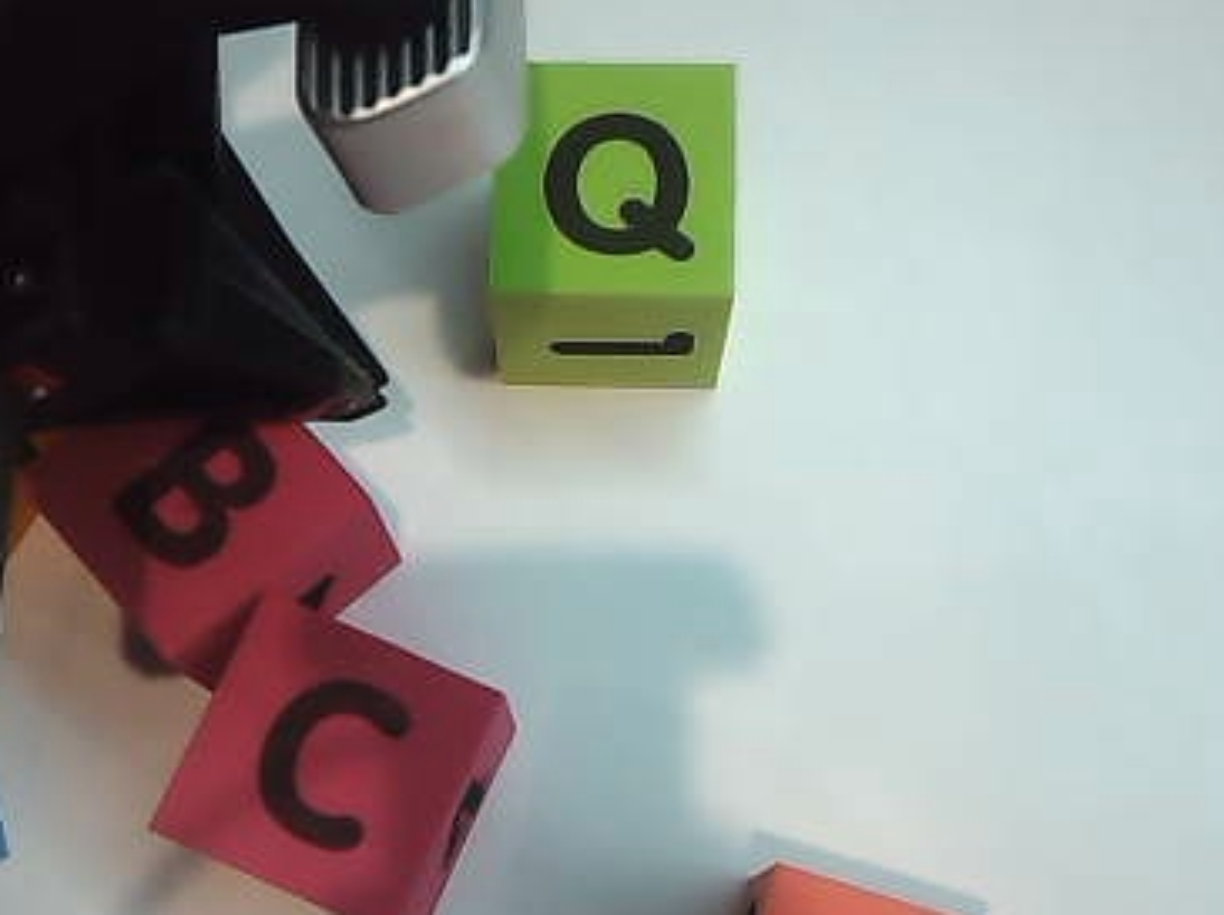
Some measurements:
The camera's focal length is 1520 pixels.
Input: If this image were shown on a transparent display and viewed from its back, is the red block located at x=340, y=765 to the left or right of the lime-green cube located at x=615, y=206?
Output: Right
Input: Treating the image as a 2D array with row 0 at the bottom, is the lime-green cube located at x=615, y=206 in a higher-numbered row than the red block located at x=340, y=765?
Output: Yes
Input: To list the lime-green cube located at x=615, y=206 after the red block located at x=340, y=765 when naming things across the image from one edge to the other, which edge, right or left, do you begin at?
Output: Left
